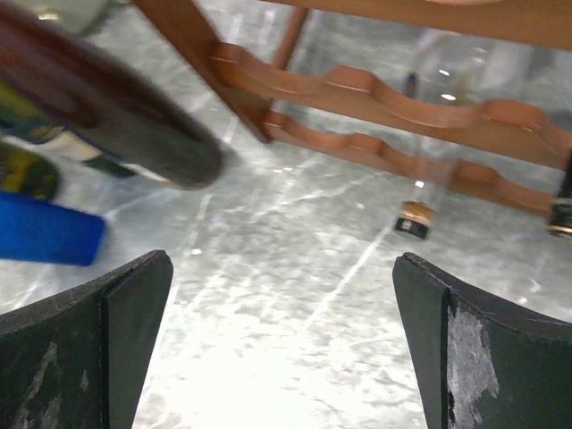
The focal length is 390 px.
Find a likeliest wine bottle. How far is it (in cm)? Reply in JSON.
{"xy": [85, 88], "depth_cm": 25.3}
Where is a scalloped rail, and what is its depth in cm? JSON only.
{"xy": [503, 127], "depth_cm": 21.6}
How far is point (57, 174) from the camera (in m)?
0.476
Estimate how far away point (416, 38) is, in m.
0.395
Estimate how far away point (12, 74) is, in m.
0.223
